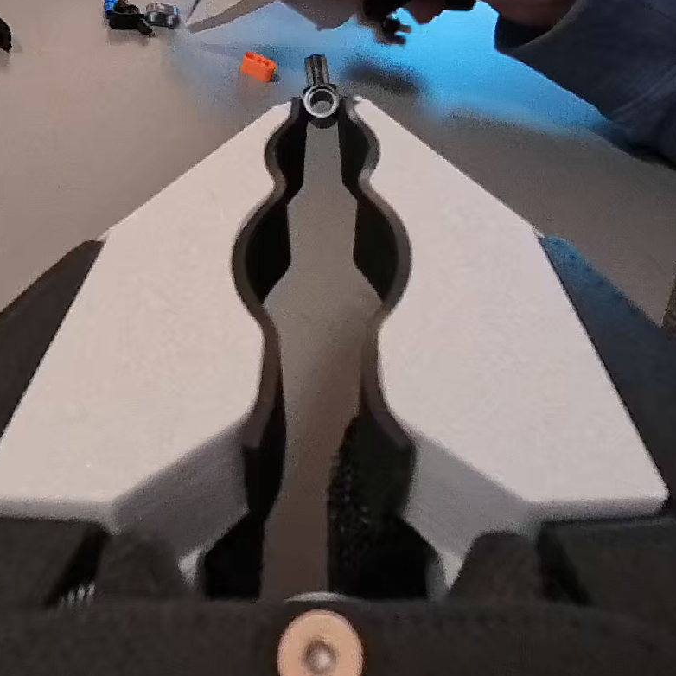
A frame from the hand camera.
For this image, determine the depth of pixel (x=232, y=395). Tell me briefly. -> Seen from the camera, pixel (x=232, y=395) lies at a depth of 3.0 inches.
how far away is pixel (x=486, y=394) from the camera in this shot
Tell me briefly. -> Pixel (x=486, y=394) appears at a camera distance of 3.0 inches.
In terms of distance from the camera, by what margin does pixel (x=582, y=4) exceed pixel (x=663, y=420)? Tell me briefly. -> Relative to the camera, pixel (x=582, y=4) is deeper than pixel (x=663, y=420) by 8.5 inches.
Can you tell how far pixel (x=175, y=315) is from the camera? Tell me briefly. -> Pixel (x=175, y=315) has a depth from the camera of 3.3 inches.
From pixel (x=486, y=394), how far is pixel (x=618, y=352)? Tell me briefly. -> The direct distance between pixel (x=486, y=394) and pixel (x=618, y=352) works out to 0.7 inches.
Using depth, how far is pixel (x=232, y=395) from pixel (x=618, y=389)? Tell me briefly. -> The distance separating pixel (x=232, y=395) and pixel (x=618, y=389) is roughly 1.6 inches.
Is pixel (x=618, y=352) out past 7 inches from the camera? Reply YES or NO. -> NO
